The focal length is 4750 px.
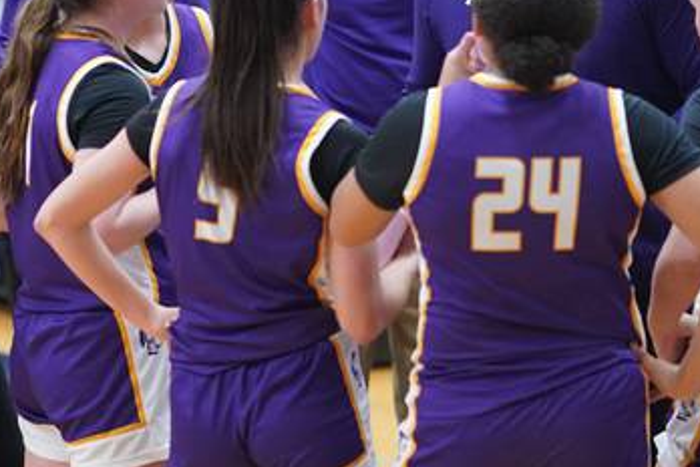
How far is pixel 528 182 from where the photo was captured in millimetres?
6585

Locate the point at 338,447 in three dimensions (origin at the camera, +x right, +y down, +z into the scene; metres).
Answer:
(-0.02, 0.32, 7.13)

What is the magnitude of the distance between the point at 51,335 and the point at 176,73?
61 centimetres

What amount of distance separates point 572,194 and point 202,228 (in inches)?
25.8

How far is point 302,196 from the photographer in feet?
22.7

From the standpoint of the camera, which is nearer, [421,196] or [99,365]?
[421,196]

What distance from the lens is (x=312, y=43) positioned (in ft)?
23.4

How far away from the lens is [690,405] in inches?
296

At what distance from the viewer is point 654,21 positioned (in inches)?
343

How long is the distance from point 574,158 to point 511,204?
11 cm

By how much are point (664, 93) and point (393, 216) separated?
2065 millimetres

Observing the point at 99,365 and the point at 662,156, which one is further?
the point at 99,365

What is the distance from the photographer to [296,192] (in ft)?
22.7

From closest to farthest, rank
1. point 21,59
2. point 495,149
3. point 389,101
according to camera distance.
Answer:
point 495,149, point 21,59, point 389,101

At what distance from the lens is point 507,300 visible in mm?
6670

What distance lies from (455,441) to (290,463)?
1.38 ft

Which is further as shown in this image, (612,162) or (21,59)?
(21,59)

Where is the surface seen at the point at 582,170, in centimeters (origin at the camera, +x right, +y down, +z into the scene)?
(32, -9, 660)

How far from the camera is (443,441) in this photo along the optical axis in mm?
6757

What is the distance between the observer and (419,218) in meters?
6.69

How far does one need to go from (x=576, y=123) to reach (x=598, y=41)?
2087mm

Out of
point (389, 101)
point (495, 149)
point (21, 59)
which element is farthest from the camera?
point (389, 101)

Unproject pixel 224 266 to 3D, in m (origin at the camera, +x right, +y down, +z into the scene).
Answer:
(-0.19, 0.05, 7.01)
